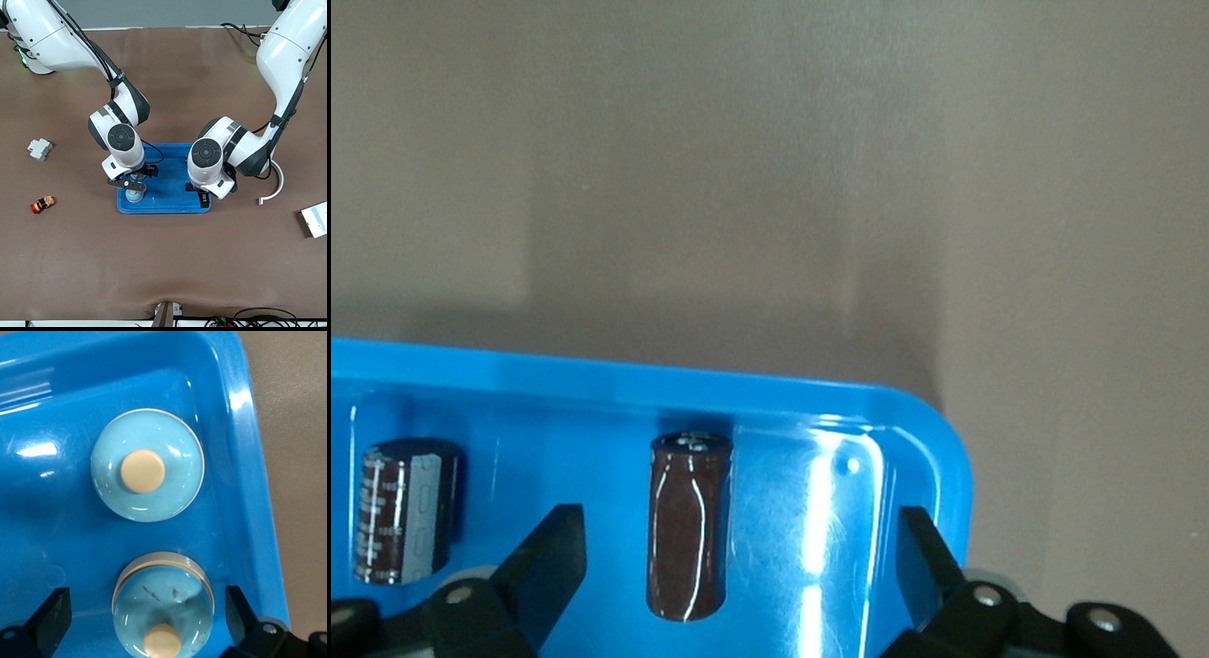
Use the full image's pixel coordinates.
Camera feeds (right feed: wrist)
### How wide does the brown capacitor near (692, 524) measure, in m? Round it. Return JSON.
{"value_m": 0.03}

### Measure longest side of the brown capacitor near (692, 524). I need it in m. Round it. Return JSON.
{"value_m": 0.07}

